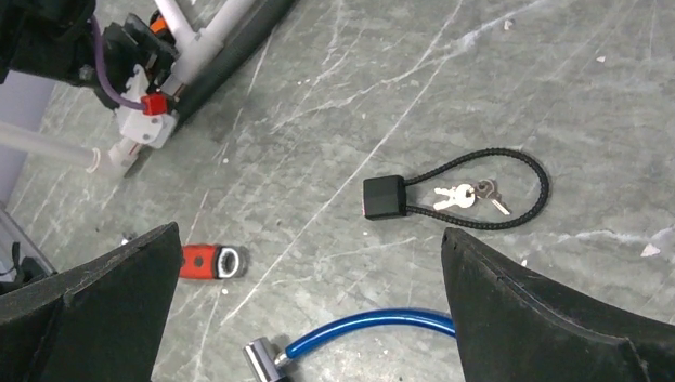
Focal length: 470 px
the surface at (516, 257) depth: 333 mm
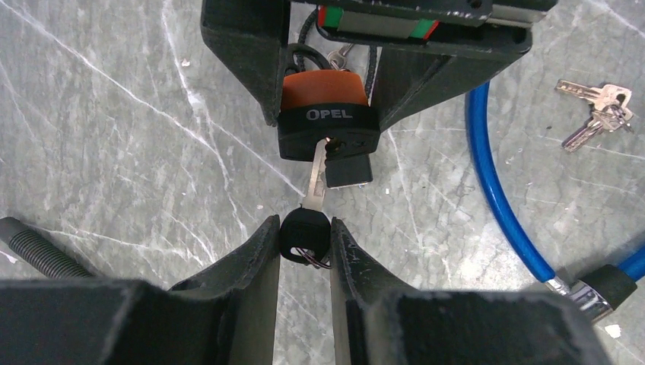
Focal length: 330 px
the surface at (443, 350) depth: 30 mm
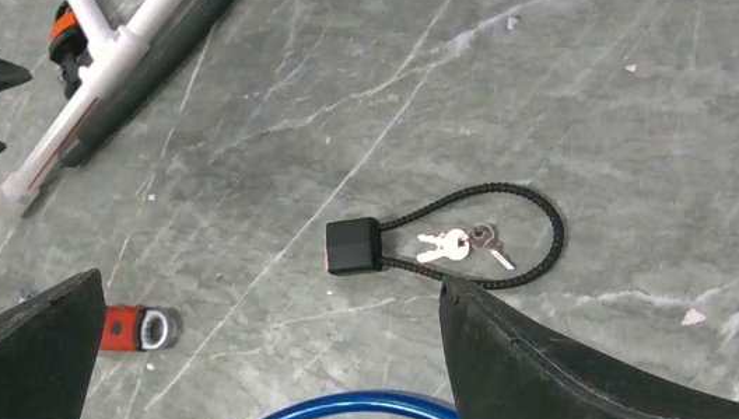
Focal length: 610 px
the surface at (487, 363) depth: 115 mm
